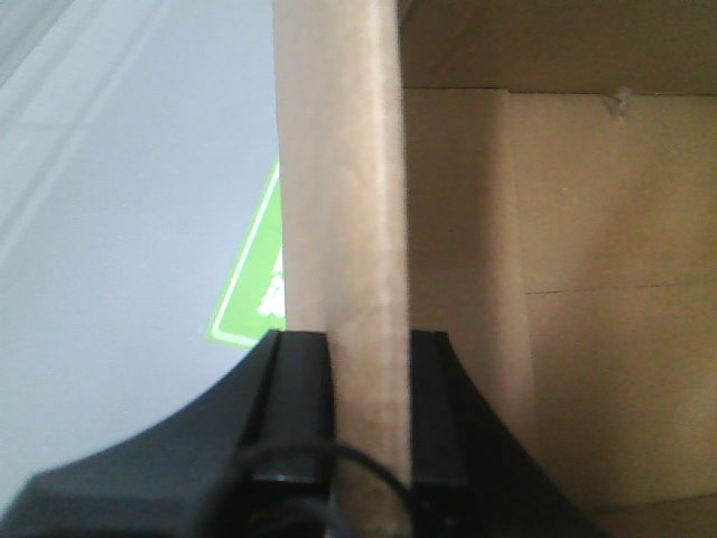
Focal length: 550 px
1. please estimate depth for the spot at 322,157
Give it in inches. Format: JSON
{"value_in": 4.8}
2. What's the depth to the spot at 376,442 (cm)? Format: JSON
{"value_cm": 8.1}
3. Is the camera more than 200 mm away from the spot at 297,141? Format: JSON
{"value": false}
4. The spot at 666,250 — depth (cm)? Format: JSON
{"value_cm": 37.0}
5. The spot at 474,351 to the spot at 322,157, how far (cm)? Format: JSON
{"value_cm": 23.7}
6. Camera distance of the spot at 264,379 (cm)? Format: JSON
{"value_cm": 9.2}
